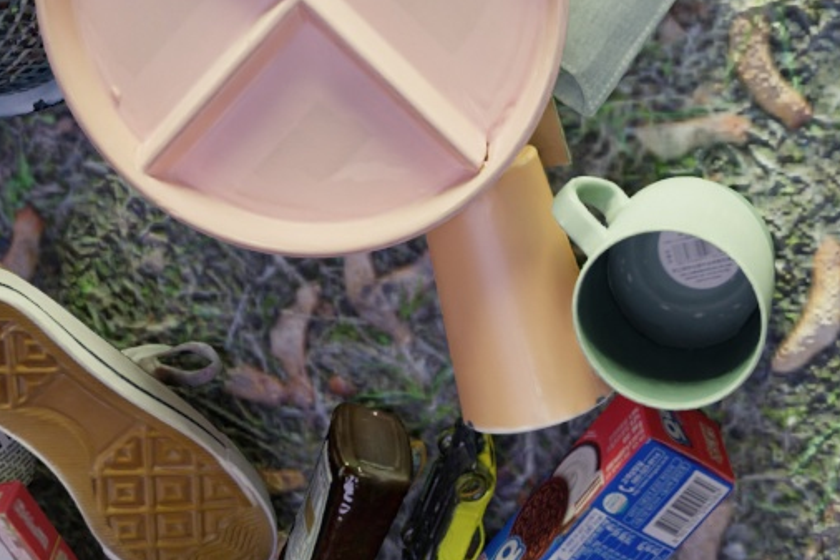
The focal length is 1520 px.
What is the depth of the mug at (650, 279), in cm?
69.2
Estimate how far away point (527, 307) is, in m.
0.685
